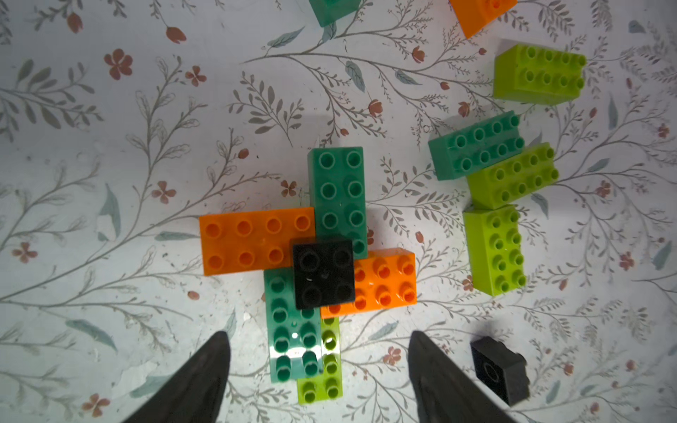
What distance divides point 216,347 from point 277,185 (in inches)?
4.13

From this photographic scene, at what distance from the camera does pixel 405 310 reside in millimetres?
191

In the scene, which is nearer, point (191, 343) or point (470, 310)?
point (191, 343)

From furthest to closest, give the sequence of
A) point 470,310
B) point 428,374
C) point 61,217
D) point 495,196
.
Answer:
point 470,310
point 495,196
point 61,217
point 428,374

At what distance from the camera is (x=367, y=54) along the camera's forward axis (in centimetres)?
17.6

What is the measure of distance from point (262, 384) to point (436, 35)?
281 mm

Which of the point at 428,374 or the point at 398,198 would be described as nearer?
the point at 428,374

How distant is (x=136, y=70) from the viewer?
15.0cm

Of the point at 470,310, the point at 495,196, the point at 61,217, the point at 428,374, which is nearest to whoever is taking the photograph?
the point at 428,374

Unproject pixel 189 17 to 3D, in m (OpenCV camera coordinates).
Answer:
(-0.086, -0.117, 0.154)

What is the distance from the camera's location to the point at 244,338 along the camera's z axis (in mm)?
169

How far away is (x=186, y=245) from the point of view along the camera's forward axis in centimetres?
16.0

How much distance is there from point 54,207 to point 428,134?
259 millimetres

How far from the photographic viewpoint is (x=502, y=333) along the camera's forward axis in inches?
8.23

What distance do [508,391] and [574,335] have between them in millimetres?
112

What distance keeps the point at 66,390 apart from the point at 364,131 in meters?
0.257

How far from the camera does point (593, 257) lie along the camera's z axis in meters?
0.223

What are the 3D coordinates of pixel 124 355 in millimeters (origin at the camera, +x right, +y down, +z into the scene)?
(-131, 91, 157)

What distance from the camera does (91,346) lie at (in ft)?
0.502

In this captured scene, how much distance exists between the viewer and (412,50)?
0.598ft

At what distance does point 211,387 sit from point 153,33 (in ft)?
0.625

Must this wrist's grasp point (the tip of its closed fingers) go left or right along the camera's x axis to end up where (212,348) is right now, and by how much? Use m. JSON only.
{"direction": "left", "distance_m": 0.038}

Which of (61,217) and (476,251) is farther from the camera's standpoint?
(476,251)

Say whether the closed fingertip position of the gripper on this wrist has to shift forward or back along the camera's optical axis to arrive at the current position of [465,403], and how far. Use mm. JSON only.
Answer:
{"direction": "back", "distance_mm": 36}

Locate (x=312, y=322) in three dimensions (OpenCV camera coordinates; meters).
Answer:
(-0.006, 0.064, 0.143)

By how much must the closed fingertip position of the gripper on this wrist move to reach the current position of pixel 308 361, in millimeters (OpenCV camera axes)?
(-8, 34, 45)

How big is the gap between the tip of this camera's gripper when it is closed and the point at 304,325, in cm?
5.0
